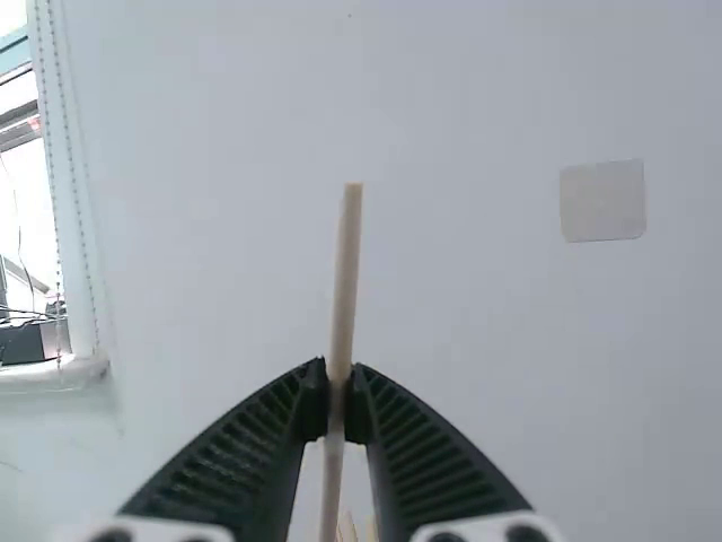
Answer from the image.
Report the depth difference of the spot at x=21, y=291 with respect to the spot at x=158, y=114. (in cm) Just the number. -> 15.8
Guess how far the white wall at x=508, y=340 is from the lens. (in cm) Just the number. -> 40.2
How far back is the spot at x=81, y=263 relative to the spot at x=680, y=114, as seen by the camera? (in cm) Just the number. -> 23.9
